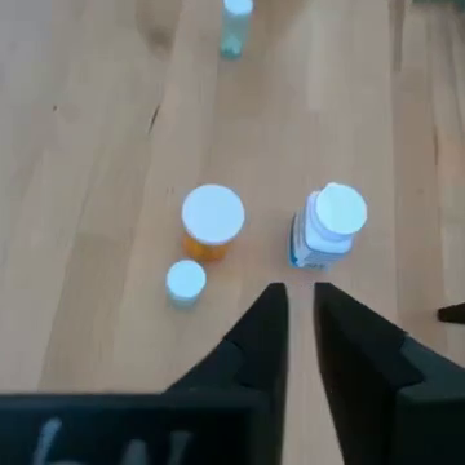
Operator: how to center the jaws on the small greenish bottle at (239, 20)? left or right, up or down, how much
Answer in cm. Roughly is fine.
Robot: left by 3; up by 10
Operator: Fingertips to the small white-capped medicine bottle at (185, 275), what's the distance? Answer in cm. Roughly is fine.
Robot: 19
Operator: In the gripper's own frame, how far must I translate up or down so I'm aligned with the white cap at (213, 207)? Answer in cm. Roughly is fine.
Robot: down by 4
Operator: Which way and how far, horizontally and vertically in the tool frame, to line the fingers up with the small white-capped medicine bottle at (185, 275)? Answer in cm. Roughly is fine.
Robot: left by 6; down by 7
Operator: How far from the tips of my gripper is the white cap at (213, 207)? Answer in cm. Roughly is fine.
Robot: 20
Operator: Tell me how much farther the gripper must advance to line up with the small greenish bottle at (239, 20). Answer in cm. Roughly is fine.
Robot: 33
